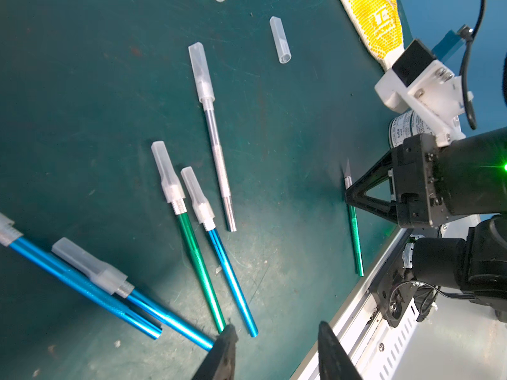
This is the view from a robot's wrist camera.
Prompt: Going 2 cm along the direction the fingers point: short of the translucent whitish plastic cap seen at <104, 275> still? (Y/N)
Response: Y.

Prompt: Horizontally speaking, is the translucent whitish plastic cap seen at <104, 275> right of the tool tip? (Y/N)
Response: N.

